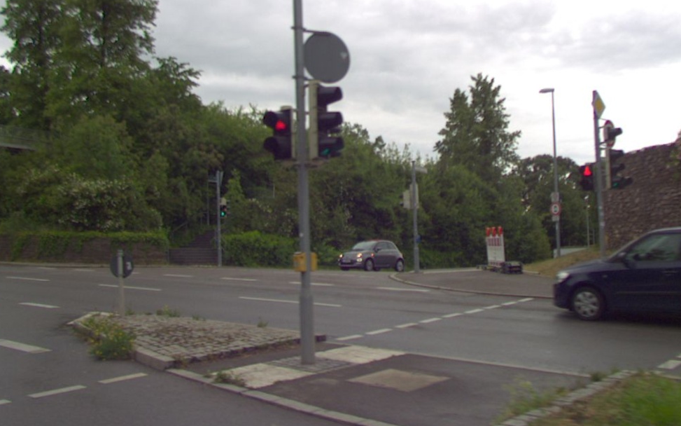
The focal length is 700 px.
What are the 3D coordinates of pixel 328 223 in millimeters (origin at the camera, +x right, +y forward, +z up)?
(-644, 38395, -579)

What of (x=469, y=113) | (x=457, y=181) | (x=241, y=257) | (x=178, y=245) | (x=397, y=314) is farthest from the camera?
(x=469, y=113)

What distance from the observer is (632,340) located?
10.3 metres

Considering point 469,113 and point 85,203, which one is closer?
point 85,203

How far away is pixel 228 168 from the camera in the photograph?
138 feet

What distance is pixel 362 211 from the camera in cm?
4078

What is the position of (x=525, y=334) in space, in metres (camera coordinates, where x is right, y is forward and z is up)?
(2.60, 9.80, -1.66)

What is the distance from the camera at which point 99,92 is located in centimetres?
4006

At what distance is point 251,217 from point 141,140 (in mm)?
10370

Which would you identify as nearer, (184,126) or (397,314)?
(397,314)

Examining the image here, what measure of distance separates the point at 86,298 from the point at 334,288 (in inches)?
236

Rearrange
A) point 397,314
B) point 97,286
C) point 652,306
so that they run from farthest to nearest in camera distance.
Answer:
point 97,286 > point 397,314 > point 652,306

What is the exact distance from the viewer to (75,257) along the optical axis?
103ft

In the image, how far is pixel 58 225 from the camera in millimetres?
33608

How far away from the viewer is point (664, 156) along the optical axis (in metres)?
18.7

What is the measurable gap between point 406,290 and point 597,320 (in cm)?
630

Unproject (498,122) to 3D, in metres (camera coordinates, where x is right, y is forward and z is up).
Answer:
(12.38, 54.50, 6.82)

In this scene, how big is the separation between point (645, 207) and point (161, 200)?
24.4 metres

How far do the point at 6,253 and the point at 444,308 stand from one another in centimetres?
2647

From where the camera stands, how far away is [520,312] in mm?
12111

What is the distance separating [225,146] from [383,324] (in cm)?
3249

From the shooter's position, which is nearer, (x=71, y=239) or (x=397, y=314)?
(x=397, y=314)

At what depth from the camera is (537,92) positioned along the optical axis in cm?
3180
